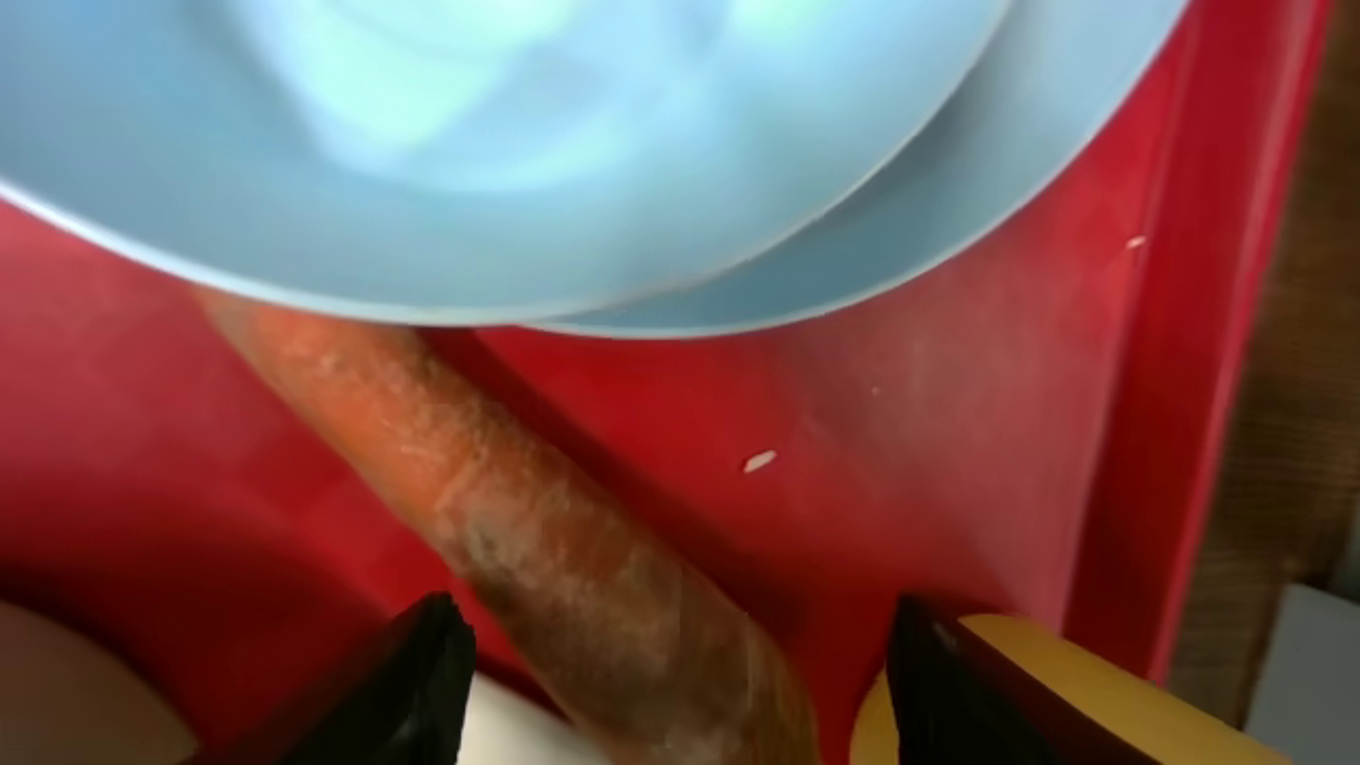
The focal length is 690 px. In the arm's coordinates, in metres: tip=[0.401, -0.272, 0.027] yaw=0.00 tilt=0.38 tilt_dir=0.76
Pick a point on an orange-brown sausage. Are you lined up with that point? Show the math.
Orange-brown sausage: at (617, 606)
Spot straight below the gripper: (662, 606)
Gap right in the image ≈ -0.006 m
Gap up in the image ≈ 0.001 m
Image right, in the arm's axes = (cos(yaw), sin(yaw)) = (cos(0.00), sin(0.00)) = (1.000, 0.000)
Image up, in the arm's axes = (-sin(yaw), cos(yaw)) = (0.000, 1.000)
Move = gap right × image right + gap up × image up = -0.006 × (1.000, 0.000) + 0.001 × (0.000, 1.000) = (-0.006, 0.001) m
New position = tip + move = (0.401, -0.272) + (-0.006, 0.001) = (0.395, -0.271) m
Distance to move = √((-0.006)² + 0.001²) = 0.006 m
Lined up (within 0.02 m)? 0.006 < 0.02, so yes
